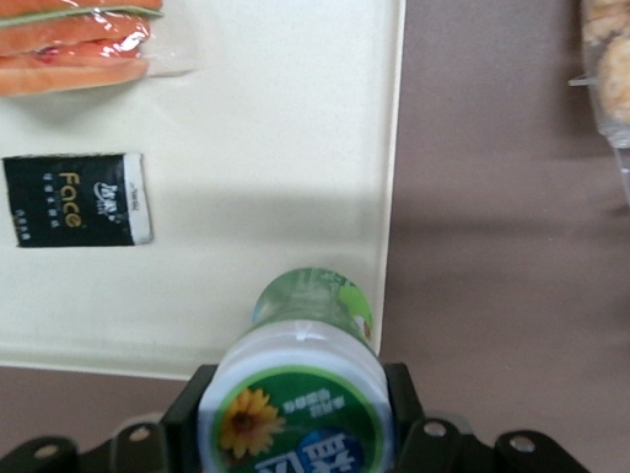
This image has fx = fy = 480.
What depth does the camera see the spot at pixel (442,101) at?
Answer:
26.9cm
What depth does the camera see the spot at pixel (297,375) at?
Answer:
12.3cm
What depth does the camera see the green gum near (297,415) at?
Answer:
12.5cm
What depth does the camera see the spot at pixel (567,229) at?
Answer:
28.0cm
